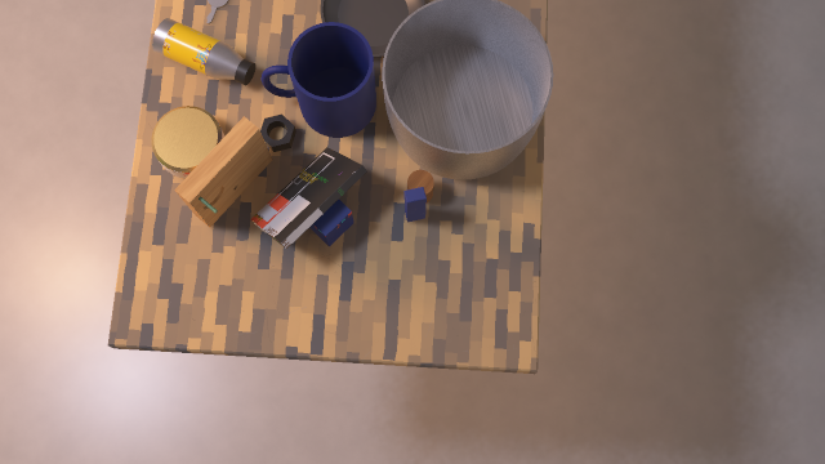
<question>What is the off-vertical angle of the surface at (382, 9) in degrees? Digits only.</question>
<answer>90</answer>
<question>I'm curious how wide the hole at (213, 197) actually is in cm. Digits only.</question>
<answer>3.4</answer>
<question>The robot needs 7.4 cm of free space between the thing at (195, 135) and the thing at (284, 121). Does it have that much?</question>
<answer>no</answer>
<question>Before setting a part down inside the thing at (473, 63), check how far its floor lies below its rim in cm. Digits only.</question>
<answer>11.3</answer>
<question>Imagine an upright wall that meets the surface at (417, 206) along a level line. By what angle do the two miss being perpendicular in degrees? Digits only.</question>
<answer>89</answer>
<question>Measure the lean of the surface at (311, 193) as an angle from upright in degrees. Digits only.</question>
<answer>43</answer>
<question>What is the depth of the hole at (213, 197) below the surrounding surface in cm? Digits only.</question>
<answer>0.4</answer>
